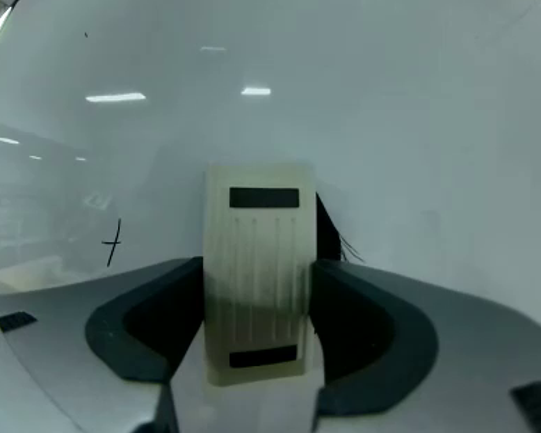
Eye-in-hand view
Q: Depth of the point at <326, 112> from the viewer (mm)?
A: Approx. 125 millimeters
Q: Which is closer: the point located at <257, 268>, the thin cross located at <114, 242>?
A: The point located at <257, 268>
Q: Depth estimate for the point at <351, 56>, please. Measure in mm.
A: Approx. 120 millimeters
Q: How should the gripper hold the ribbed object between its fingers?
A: Grip it firmly by its two long sides.
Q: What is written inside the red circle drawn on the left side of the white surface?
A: There is no red circle; the mark there is a dark cross.
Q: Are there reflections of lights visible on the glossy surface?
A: Yes, several bright reflections.
